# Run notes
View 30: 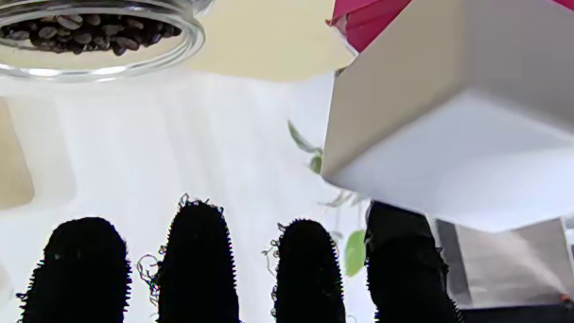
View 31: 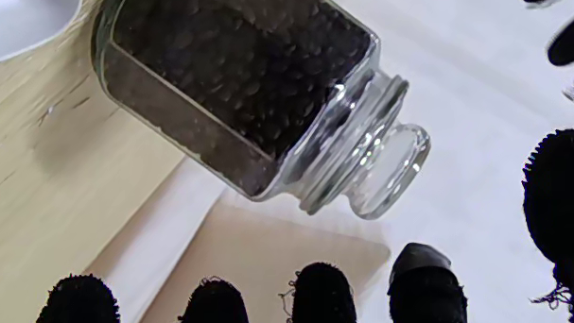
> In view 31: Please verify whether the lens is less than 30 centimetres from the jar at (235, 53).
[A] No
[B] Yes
B
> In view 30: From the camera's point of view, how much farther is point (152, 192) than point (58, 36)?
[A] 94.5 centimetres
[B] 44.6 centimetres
B
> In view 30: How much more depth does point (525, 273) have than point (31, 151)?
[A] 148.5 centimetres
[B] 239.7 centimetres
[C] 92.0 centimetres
B
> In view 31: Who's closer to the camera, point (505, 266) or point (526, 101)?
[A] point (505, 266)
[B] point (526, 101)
A
